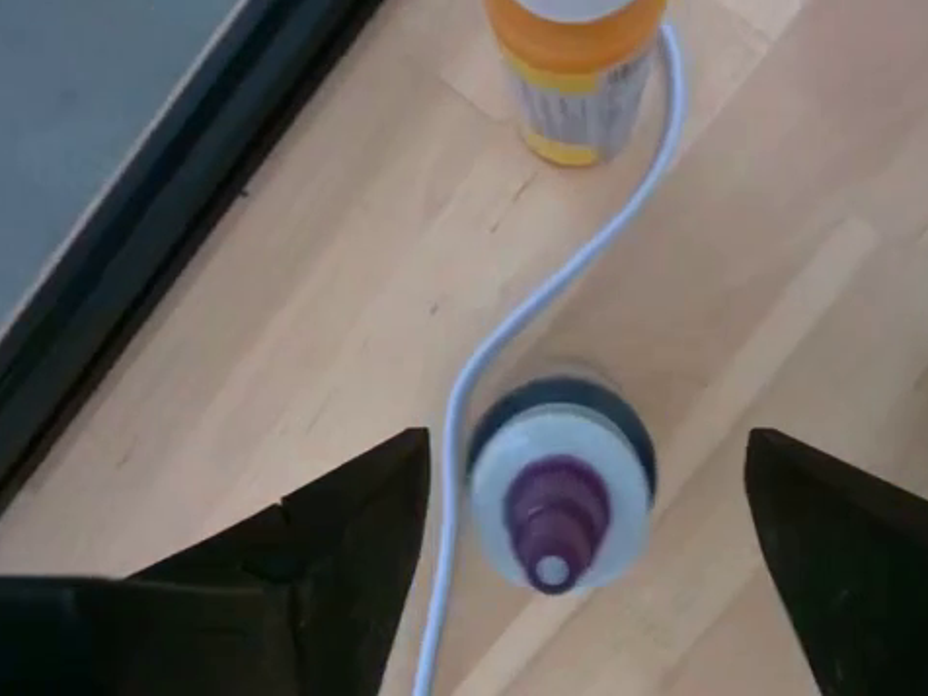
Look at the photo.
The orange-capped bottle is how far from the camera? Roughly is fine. The camera is 10 cm from the orange-capped bottle.
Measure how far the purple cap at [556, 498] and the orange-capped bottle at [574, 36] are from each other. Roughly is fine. I'd say 8 cm.
